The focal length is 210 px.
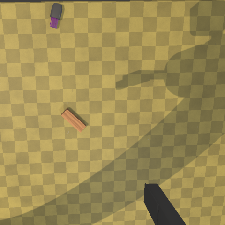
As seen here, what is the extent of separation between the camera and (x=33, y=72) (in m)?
0.373

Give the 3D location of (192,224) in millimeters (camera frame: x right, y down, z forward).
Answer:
(178, 252, 515)

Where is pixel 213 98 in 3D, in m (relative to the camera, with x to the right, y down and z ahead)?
(0.194, -0.027, 0.452)

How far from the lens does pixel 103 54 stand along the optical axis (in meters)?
0.391

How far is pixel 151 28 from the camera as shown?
1.303 ft

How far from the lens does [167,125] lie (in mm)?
447

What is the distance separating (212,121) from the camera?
463 mm

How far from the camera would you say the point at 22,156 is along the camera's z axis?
1.326ft

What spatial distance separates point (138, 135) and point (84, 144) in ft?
0.364

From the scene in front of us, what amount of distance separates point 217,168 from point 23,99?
0.425m

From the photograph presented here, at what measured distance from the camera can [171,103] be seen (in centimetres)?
43.8

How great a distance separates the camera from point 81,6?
0.365 meters

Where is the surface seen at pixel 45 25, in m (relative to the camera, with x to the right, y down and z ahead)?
(-0.117, -0.151, 0.360)

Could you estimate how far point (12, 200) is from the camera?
42.1 cm
